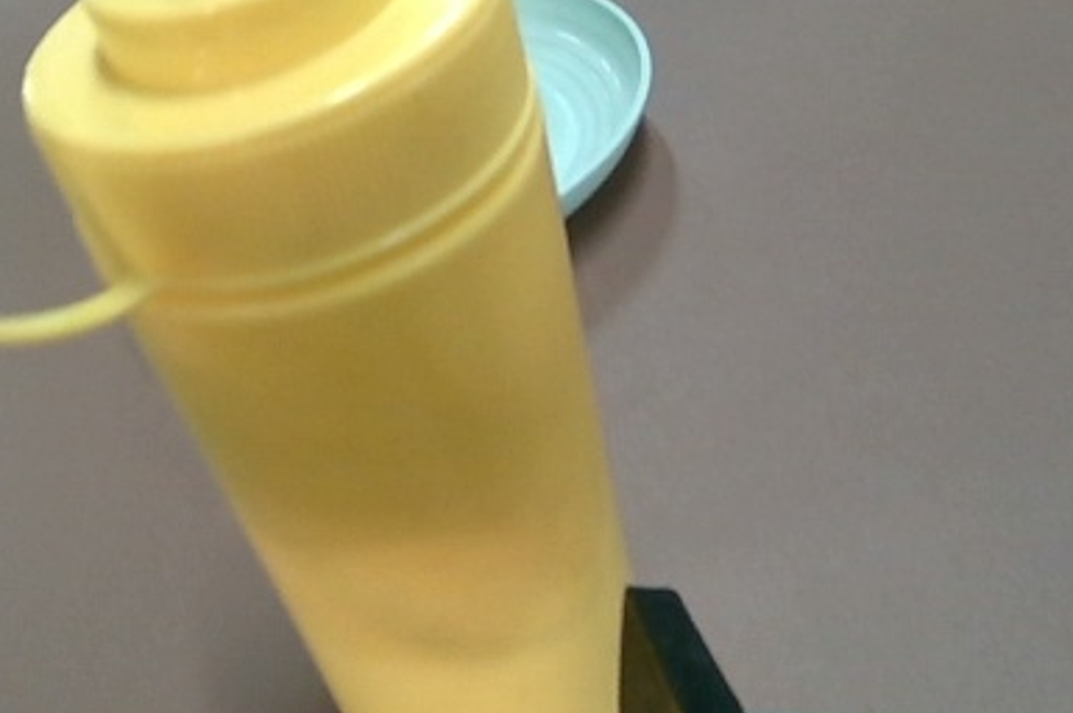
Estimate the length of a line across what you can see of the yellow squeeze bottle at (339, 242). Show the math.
Actual size ≈ 5.5 cm
Endpoints: (139, 337), (545, 145)
Apparent size = √((545 - 139)² + (337 - 145)²) = 449 px
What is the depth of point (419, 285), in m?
0.123
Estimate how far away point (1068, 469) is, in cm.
23.3
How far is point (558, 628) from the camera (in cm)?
17.2
